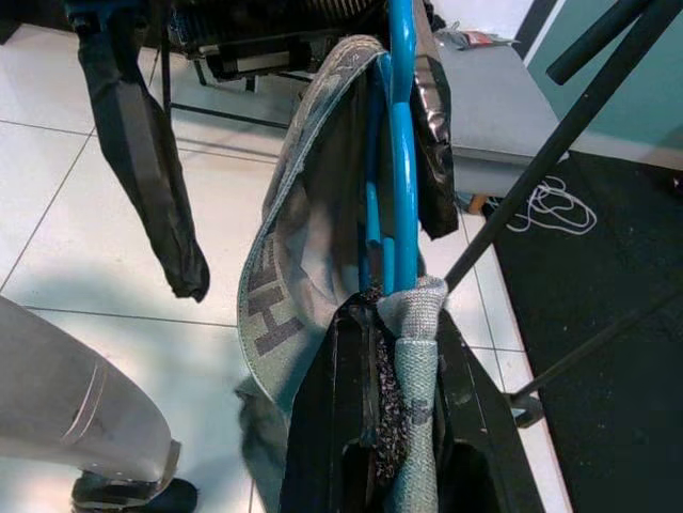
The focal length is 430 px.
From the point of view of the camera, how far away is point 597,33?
319 mm

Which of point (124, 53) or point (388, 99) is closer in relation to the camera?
point (388, 99)

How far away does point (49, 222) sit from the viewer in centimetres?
96.1

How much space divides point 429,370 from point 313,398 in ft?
0.066

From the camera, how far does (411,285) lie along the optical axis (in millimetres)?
85

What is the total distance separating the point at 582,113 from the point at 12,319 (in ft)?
1.451

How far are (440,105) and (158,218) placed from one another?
83 mm

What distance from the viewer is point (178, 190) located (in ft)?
0.418

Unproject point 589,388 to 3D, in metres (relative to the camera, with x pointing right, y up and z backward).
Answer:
(0.575, -0.314, -0.991)

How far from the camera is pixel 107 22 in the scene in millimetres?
124

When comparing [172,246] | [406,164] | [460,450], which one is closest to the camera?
[460,450]

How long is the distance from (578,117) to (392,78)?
0.326m

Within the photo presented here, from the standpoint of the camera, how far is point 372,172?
0.120 meters

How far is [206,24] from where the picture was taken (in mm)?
134

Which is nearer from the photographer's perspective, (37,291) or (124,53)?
(124,53)

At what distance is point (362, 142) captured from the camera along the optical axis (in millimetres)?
125

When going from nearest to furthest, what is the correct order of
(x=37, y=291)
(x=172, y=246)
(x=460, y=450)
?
(x=460, y=450) → (x=172, y=246) → (x=37, y=291)

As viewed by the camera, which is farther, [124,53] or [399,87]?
[124,53]

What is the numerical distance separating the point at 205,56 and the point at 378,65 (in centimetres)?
7.2

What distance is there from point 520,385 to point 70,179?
3.843ft

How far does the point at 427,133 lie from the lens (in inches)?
4.13

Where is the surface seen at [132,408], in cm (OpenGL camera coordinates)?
(-19.9, -14.8, -40.7)

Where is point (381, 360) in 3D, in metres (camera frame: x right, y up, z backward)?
(0.007, -0.019, -0.075)
